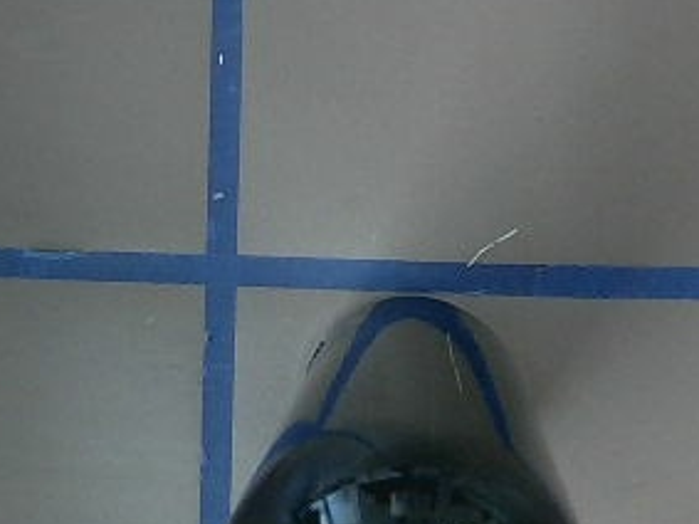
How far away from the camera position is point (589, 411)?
0.36 meters

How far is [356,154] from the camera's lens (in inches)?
14.10

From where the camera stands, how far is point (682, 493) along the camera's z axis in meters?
0.36

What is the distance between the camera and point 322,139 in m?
0.36

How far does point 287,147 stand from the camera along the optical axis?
0.36m

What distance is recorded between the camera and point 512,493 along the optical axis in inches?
8.23

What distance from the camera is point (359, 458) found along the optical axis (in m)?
0.21

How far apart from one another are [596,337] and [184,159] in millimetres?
140

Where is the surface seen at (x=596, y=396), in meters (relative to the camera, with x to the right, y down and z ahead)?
(0.076, 0.041, 0.361)

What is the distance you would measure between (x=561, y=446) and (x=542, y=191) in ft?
0.26

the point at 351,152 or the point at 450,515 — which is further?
the point at 351,152

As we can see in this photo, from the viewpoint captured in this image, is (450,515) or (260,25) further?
(260,25)

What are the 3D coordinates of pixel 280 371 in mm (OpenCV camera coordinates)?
(-22, 35, 367)

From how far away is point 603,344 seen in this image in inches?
14.11

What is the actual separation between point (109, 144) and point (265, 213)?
5.5 centimetres

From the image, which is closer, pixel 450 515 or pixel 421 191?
pixel 450 515

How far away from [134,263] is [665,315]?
167mm

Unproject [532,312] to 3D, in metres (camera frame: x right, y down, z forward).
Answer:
(0.056, 0.015, 0.359)

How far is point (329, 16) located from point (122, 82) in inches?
2.76

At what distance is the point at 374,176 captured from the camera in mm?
358

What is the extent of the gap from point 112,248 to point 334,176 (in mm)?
76
